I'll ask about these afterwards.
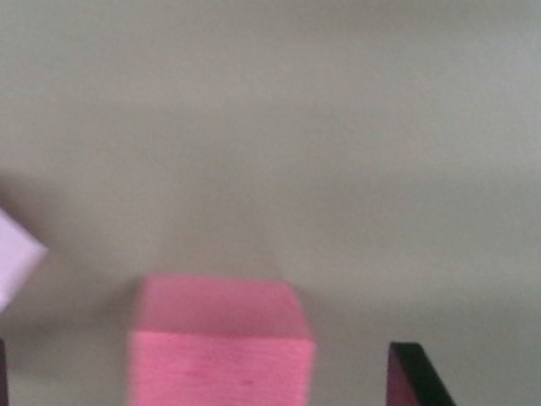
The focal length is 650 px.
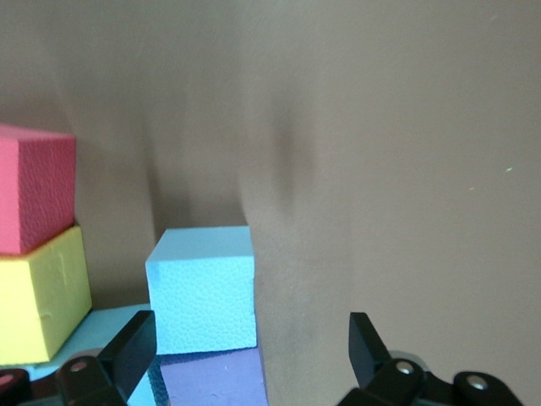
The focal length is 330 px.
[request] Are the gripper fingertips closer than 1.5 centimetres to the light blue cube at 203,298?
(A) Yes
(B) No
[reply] B
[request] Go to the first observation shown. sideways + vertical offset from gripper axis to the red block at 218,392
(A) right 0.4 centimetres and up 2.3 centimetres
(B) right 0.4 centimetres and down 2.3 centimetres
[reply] B
